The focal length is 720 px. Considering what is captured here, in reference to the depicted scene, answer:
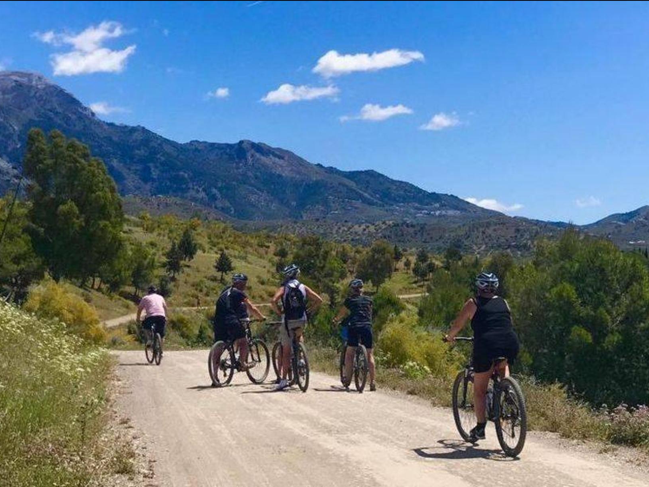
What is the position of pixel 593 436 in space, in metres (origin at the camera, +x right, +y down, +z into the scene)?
(3.28, 2.35, 8.90)

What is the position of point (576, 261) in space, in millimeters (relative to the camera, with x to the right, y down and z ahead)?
(18349, 1300, 53112)

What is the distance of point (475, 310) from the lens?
8068mm

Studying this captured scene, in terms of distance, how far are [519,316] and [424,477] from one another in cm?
4585

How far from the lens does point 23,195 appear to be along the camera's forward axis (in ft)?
162

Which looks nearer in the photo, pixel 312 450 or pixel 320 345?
pixel 312 450

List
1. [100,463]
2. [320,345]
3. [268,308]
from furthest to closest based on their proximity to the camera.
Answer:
[268,308]
[320,345]
[100,463]

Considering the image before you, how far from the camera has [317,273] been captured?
6700 centimetres

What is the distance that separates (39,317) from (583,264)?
1497 inches

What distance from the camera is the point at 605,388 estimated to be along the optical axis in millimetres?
45310

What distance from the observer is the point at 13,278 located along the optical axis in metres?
42.4

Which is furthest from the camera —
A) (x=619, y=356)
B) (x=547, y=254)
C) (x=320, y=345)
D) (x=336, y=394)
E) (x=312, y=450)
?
(x=547, y=254)

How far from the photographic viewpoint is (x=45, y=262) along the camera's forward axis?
151 feet

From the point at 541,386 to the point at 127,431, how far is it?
780 cm

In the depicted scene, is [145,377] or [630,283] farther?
[630,283]

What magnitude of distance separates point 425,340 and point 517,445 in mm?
12569

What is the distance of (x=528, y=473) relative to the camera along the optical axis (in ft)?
22.8

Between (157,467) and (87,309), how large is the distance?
2550 centimetres

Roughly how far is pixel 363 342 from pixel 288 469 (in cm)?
587

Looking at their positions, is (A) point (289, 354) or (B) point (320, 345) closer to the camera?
(A) point (289, 354)

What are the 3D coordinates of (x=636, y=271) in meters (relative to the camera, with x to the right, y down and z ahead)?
(21.83, 1.95, 51.12)

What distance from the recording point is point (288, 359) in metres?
12.7

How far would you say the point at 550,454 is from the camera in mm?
7892
